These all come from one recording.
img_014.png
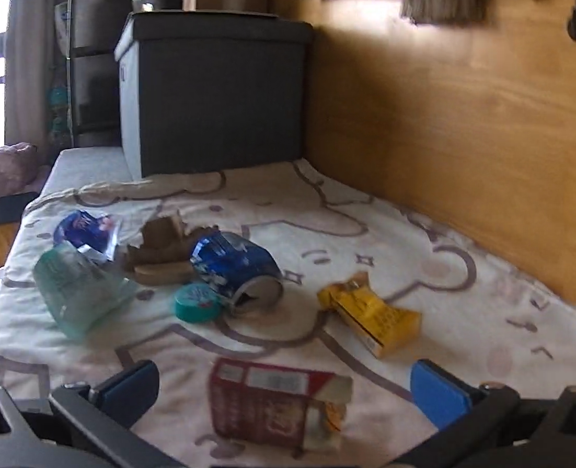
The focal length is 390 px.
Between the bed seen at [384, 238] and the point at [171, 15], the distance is 551mm.
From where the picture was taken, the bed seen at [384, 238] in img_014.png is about 551mm away.
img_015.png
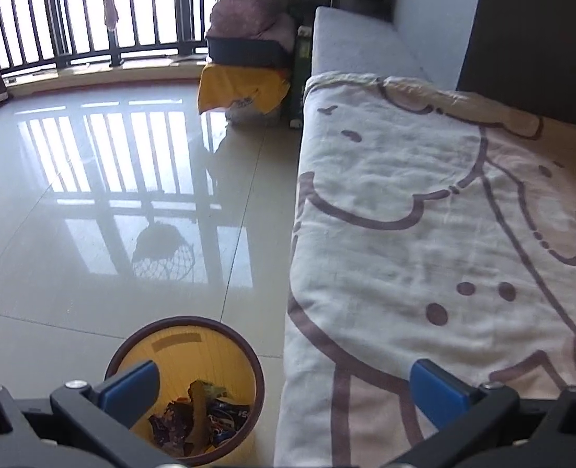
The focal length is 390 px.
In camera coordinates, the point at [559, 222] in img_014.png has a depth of 381mm.
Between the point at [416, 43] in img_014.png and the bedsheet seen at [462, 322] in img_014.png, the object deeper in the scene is the point at [416, 43] in img_014.png.
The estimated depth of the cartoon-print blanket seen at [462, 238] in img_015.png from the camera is 355mm.
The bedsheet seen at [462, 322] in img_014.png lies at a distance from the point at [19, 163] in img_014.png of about 1657mm.
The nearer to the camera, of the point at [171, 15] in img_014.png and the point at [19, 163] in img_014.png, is the point at [171, 15] in img_014.png.
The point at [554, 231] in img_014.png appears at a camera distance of 389mm.
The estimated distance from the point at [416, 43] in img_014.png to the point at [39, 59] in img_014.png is 1789mm.
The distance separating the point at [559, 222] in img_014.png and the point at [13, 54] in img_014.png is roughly 2179mm.
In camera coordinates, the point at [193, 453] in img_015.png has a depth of 600mm.
